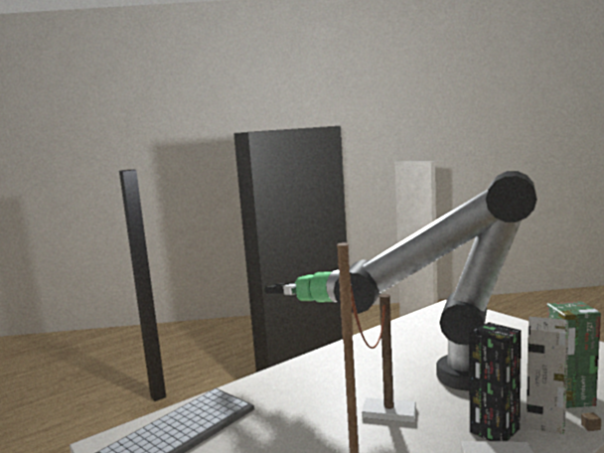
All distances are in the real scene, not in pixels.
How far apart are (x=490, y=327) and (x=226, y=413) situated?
56.2 centimetres

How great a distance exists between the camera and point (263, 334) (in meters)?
2.667

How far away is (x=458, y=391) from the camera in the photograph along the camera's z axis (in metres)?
1.104

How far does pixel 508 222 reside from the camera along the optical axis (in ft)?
3.306

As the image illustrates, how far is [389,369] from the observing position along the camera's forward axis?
1013mm

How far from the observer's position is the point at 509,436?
0.926m

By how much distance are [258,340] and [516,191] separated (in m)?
1.981

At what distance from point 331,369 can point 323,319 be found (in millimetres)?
1625

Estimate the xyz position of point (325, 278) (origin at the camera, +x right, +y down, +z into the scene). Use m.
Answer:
(0.054, 0.122, 1.165)

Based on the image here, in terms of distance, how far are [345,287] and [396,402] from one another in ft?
1.822

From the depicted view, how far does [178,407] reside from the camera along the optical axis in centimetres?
111.9

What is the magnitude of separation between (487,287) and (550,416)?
27.2 centimetres

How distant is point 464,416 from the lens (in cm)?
101.0

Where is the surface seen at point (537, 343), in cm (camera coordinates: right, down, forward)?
(43.4, 21.5, 92.0)

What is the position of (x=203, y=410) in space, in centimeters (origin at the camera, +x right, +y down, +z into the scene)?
(-21.3, 39.7, 107.3)

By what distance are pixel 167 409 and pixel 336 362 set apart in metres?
0.429

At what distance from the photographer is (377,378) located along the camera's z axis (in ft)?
3.888

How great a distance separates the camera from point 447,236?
1045mm
